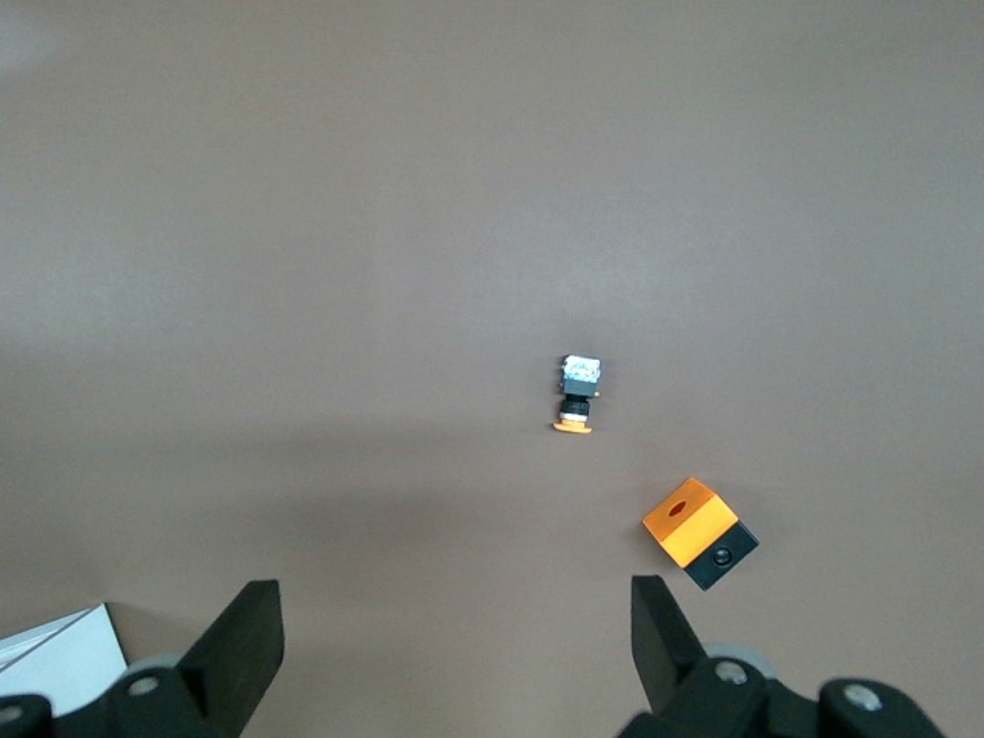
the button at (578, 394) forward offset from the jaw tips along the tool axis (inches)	17.1
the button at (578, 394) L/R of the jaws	right
